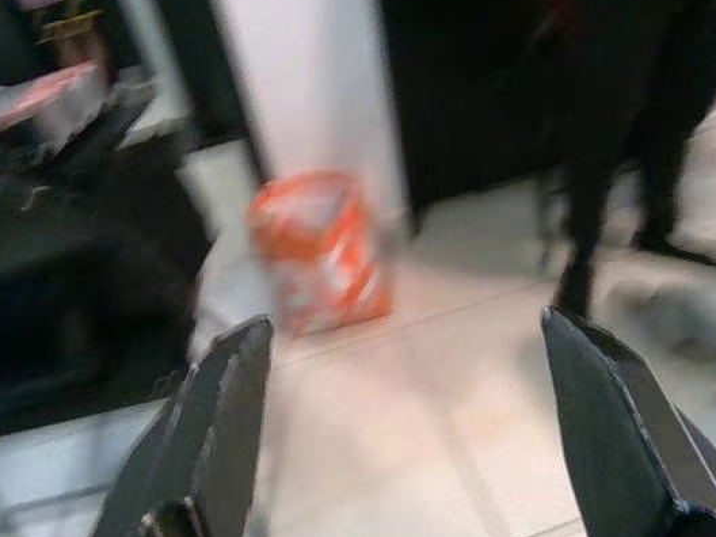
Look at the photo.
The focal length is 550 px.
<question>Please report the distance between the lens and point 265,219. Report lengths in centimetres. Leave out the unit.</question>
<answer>121.6</answer>
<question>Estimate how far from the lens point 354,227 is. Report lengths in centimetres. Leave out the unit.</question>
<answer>120.1</answer>
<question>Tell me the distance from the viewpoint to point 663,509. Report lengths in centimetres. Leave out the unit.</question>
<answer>6.7</answer>
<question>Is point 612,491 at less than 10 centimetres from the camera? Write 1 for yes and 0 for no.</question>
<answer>1</answer>
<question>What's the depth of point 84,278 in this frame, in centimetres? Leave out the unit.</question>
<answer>79.2</answer>
